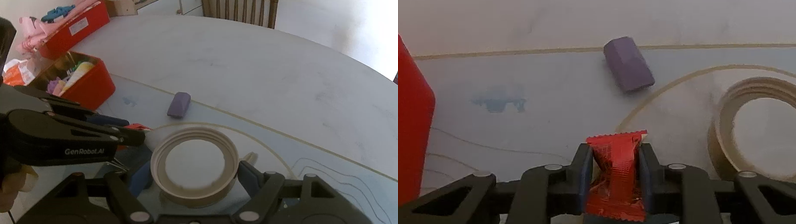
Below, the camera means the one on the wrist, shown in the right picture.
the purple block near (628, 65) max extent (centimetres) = 3.9
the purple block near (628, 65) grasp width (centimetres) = 2.4
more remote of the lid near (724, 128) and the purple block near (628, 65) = purple block
